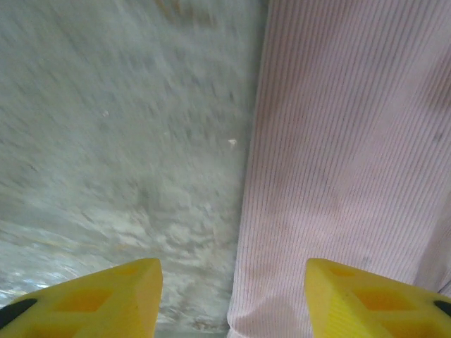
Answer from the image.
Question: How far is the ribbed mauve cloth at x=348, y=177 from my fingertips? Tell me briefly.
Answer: 5.8 centimeters.

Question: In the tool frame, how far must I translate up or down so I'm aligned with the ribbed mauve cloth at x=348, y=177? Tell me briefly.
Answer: It's 2.2 centimeters up in the gripper's frame.

